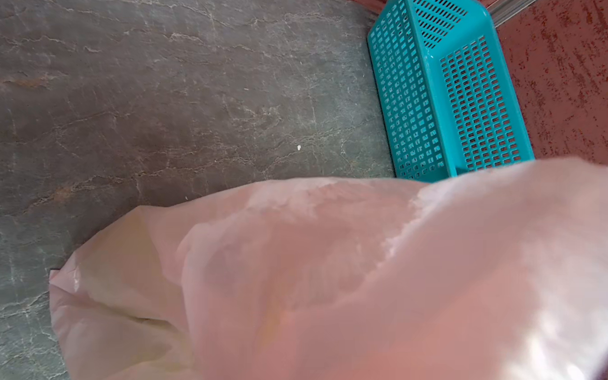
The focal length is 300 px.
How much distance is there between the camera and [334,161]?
17.65 inches

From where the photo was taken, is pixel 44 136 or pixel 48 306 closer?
pixel 48 306

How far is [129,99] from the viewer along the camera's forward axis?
297mm

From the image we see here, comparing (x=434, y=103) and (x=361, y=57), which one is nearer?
(x=434, y=103)

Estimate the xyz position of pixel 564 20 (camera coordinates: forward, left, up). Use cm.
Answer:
(65.0, -47.5, 29.1)

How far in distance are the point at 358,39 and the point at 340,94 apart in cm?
13.0

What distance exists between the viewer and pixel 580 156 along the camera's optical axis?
0.620 m

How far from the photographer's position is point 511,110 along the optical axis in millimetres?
596

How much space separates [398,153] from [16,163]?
48.2 cm

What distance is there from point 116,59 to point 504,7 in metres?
0.759

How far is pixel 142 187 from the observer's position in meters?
0.282

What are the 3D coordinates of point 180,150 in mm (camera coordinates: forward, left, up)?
(315, 134, 39)

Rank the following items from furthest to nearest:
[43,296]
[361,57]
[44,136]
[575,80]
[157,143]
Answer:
[575,80] > [361,57] > [157,143] > [44,136] > [43,296]

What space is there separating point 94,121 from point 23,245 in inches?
4.74

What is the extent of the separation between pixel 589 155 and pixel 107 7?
2.553 feet

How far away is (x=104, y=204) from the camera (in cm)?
25.8

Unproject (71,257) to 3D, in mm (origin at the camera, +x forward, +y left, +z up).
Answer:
(230, 197, -53)

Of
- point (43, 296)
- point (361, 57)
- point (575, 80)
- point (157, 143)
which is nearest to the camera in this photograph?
point (43, 296)

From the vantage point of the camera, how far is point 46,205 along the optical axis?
0.231 m

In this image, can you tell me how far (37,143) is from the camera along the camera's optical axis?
23.8 cm

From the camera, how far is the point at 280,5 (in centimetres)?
47.0

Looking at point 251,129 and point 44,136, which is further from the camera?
point 251,129

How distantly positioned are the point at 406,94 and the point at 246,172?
0.918 feet
